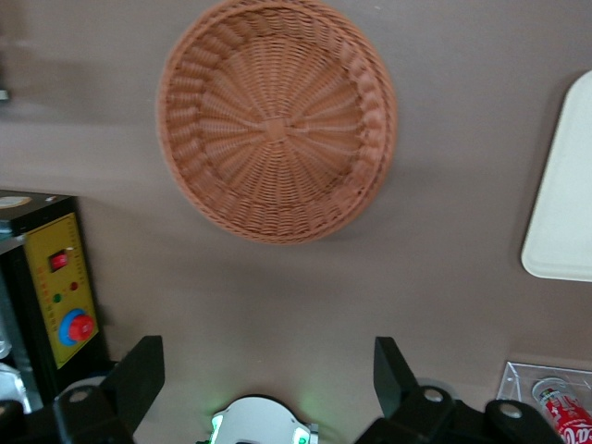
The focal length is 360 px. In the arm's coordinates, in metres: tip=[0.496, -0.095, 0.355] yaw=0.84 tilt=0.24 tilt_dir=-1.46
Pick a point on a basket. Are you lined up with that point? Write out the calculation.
Basket: at (278, 121)
Spot straight below the gripper: (329, 180)
Offset right in the image ≈ -0.067 m
Offset up in the image ≈ 0.076 m
Image right, in the arm's axes = (cos(yaw), sin(yaw)) = (cos(0.84), sin(0.84)) = (0.667, 0.745)
Image up, in the arm's axes = (-sin(yaw), cos(yaw)) = (-0.745, 0.667)
Move = offset right · image right + offset up · image up = -0.067 · (0.667, 0.745) + 0.076 · (-0.745, 0.667) = (-0.101, 0.001) m
Goal = tip + move = (0.496, -0.095) + (-0.101, 0.001) = (0.395, -0.094) m
Distance to move = √((-0.101)² + 0.001²) = 0.101 m
Lined up (within 0.02 m)? 0.101 ≥ 0.02, so no
